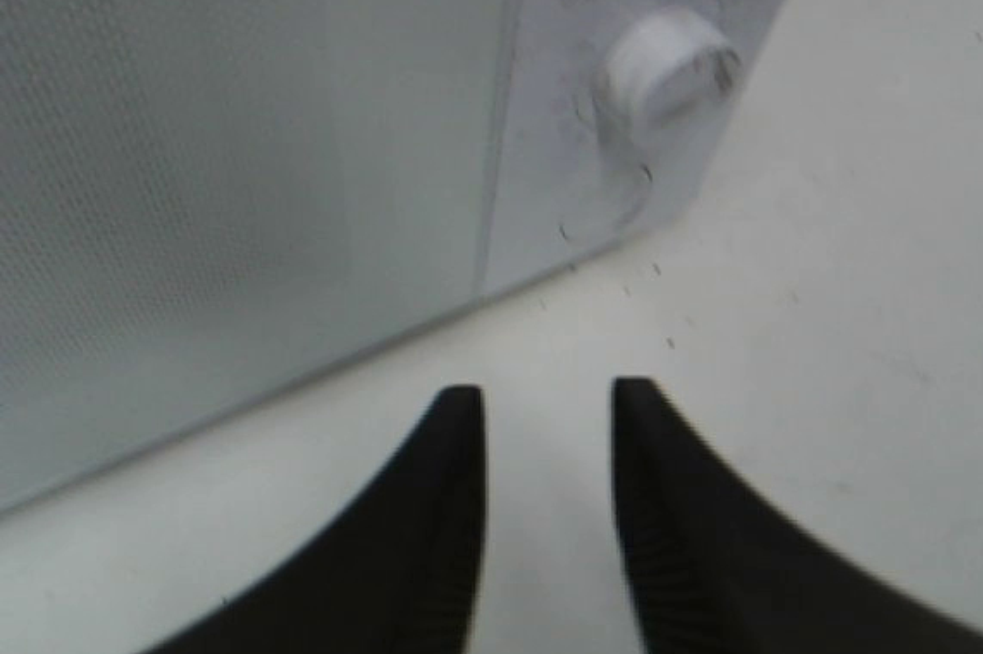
[INFO] the microwave at pixel (303, 126) distance from fingertips: 11.0 cm
